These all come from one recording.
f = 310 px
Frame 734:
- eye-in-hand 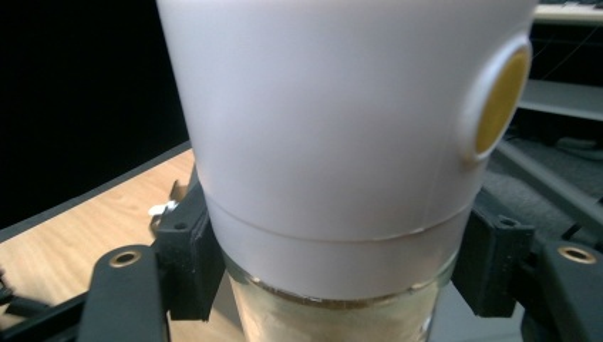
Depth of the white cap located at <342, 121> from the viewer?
4.3 cm

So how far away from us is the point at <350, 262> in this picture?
5.7 cm

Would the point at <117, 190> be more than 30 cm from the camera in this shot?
yes

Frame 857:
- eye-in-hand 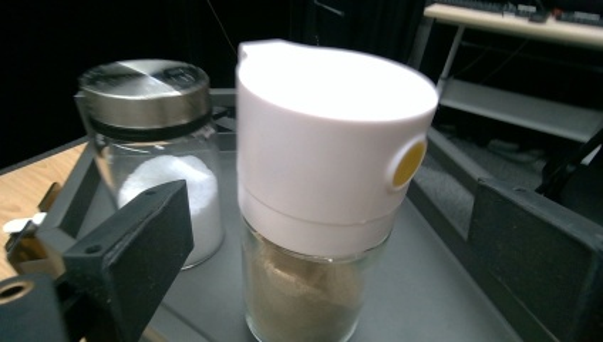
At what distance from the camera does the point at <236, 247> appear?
26.9 cm

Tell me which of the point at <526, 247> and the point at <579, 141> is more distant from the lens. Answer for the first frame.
the point at <579, 141>

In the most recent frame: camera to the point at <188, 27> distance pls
110.4 cm

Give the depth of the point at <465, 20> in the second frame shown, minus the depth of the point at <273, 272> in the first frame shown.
139.3 cm

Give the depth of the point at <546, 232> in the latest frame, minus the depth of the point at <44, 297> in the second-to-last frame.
-21.0 cm

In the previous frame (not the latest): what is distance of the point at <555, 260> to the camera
6.2 cm

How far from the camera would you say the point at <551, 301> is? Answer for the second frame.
6.9 cm

